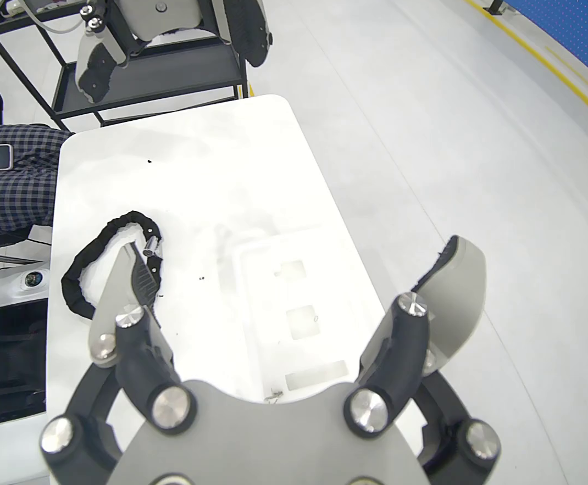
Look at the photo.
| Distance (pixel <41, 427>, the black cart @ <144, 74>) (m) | 1.25 |
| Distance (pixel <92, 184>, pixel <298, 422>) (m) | 0.70 |
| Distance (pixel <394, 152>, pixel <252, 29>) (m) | 1.38 |
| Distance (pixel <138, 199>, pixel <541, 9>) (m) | 3.24 |
